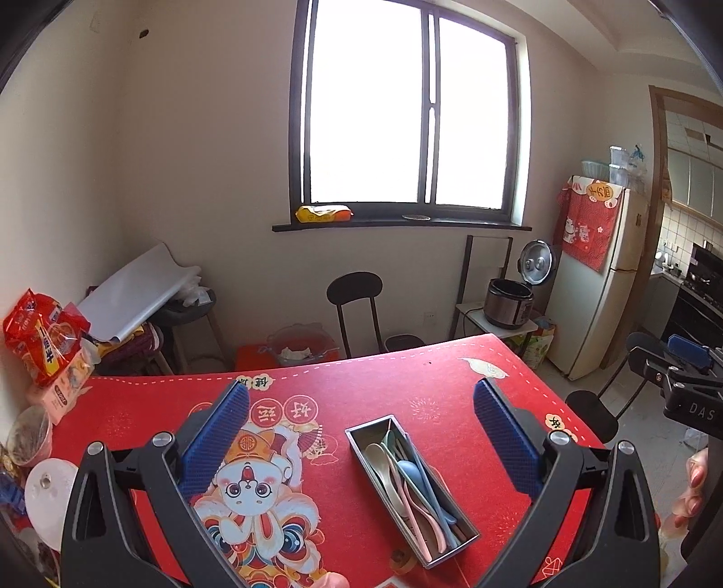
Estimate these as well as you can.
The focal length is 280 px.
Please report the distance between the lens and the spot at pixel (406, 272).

The camera is separated from the spot at pixel (406, 272) by 1.469 meters.

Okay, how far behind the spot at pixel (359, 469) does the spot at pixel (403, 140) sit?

The distance from the camera to the spot at pixel (403, 140) minus the distance to the spot at pixel (359, 469) comes out to 0.864 meters.

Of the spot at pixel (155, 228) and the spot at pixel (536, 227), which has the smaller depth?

Measured from the camera, the closer of the spot at pixel (155, 228) and the spot at pixel (536, 227) is the spot at pixel (155, 228).

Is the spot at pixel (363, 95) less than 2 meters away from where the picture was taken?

Yep.

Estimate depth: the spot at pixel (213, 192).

The camera depth at the spot at pixel (213, 192) is 1.046 meters.

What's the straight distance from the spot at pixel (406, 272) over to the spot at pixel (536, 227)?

The spot at pixel (406, 272) and the spot at pixel (536, 227) are 1.047 meters apart.

